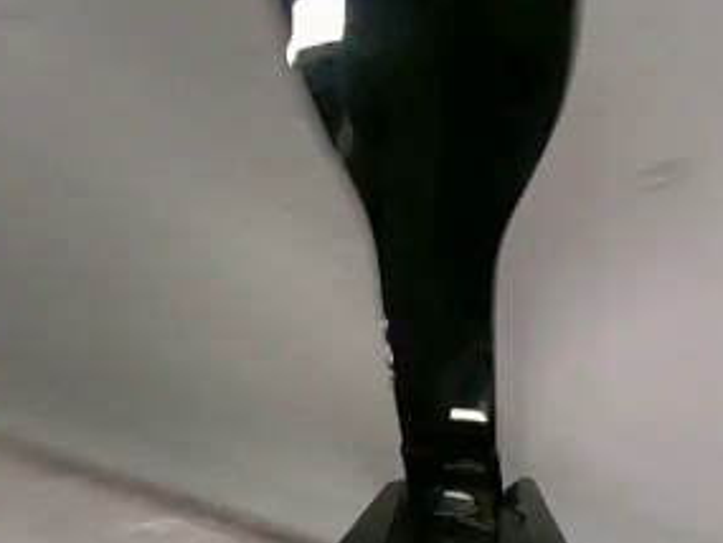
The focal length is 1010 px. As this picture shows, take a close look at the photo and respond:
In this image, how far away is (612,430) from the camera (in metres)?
0.172

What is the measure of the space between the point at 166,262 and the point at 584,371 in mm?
69

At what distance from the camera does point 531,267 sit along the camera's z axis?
0.487 ft

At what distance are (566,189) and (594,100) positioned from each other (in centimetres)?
1.5

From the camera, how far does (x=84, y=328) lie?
176mm

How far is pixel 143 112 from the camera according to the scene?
14.1 cm

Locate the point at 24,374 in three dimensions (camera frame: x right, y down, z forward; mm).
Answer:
(-60, 19, 189)

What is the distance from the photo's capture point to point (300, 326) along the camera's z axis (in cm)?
16.6

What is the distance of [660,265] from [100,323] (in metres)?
0.093

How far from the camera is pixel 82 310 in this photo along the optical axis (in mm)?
173

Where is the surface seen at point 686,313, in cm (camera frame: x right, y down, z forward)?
(5.0, 0.6, 14.9)

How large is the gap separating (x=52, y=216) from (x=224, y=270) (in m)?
0.026

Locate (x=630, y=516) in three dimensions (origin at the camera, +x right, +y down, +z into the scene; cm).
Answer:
(5.3, 4.8, 19.0)

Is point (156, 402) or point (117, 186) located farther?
point (156, 402)

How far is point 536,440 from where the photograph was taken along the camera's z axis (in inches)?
6.97

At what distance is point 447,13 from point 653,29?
0.037m

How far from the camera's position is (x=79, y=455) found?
0.204 metres

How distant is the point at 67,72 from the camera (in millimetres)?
139

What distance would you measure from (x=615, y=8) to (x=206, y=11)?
4.9cm
